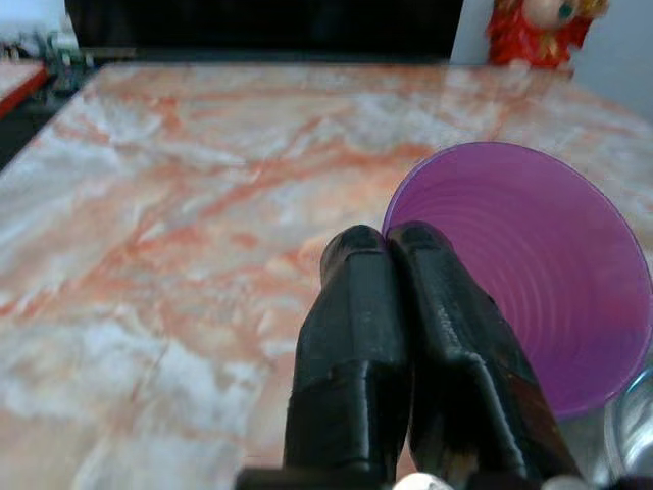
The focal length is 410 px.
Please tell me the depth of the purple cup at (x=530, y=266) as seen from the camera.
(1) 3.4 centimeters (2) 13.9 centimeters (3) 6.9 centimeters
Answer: 2
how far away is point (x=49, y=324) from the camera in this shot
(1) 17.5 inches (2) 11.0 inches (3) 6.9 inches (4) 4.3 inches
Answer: 2
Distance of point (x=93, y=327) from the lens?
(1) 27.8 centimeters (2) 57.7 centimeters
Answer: 1
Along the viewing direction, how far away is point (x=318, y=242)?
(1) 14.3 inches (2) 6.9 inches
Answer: 1
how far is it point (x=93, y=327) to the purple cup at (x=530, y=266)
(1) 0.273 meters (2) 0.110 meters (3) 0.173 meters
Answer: 1
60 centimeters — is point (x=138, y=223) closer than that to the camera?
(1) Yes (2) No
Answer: 1
